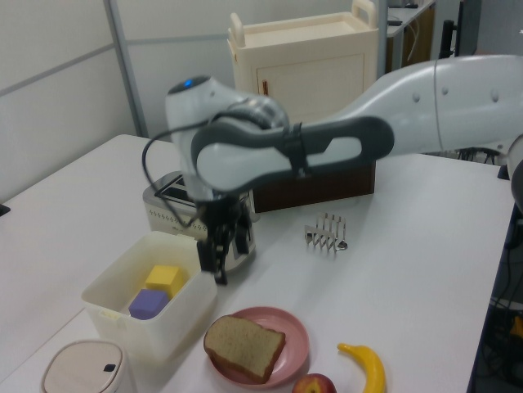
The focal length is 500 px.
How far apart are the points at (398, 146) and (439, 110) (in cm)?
6.1
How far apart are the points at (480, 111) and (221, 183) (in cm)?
31.3
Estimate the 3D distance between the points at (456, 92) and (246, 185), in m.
0.269
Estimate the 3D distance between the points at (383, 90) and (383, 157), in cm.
7.9
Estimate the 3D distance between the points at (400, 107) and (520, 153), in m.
0.144
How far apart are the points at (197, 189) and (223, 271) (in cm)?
15.8
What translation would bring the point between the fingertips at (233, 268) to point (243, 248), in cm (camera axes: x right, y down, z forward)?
1.7, -3.3, 2.5
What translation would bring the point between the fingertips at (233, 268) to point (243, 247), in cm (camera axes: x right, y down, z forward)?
1.7, -3.4, 2.4
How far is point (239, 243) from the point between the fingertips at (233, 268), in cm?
4.8
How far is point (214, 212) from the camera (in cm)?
79.0
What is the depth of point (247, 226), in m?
0.912
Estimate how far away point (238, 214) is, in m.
0.815
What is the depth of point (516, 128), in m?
0.553
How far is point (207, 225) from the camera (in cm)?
80.9
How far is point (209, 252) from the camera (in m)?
0.793
